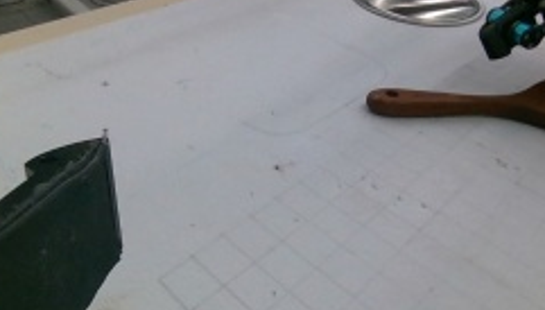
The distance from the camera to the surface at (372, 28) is 0.476m.
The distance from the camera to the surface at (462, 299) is 0.234m.
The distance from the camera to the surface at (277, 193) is 0.287m.
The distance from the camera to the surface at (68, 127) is 0.328m.
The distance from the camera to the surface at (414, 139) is 0.334m.
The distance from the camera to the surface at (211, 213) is 0.272m.
